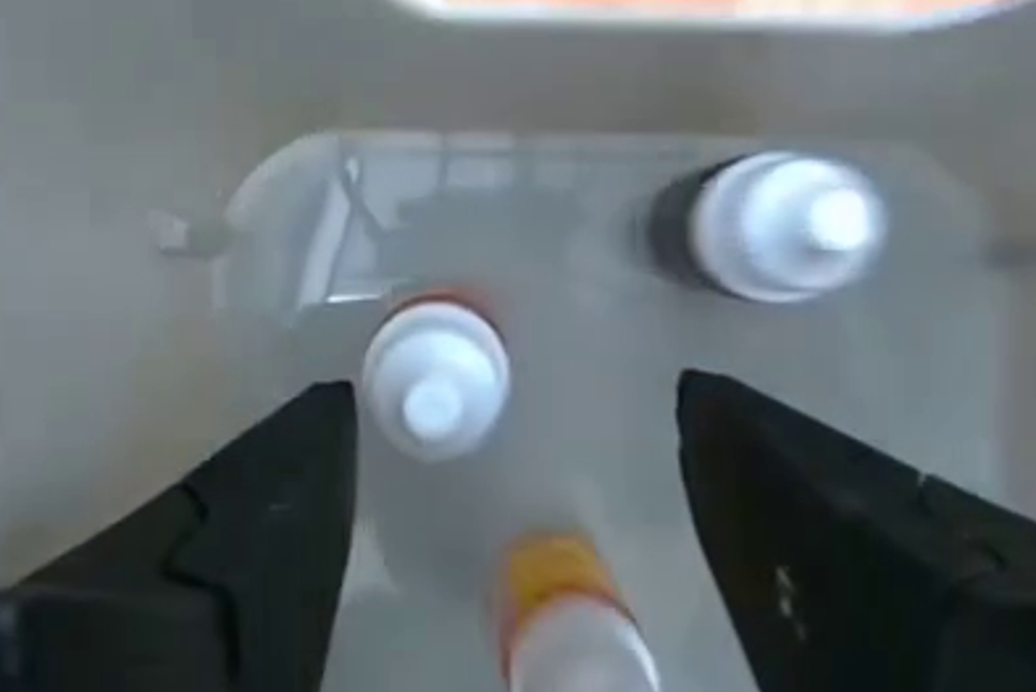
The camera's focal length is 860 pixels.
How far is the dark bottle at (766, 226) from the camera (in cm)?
12.2
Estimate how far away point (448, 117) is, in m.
0.13
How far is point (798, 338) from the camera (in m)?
0.13
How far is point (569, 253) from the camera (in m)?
0.13
